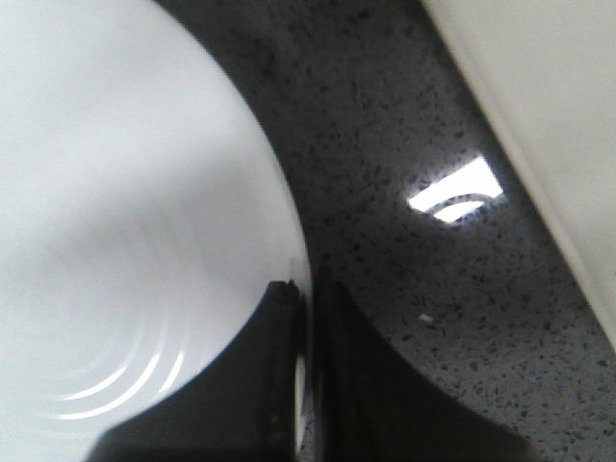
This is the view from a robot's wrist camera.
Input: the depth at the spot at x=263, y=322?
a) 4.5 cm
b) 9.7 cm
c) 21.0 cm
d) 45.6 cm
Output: b
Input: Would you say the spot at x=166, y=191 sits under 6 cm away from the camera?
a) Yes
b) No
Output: b
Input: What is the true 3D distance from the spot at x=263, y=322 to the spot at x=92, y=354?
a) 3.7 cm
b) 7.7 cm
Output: b
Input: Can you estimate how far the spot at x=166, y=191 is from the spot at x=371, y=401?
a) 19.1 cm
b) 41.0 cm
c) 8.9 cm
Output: c
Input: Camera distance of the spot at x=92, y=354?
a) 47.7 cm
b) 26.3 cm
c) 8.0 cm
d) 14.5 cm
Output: d
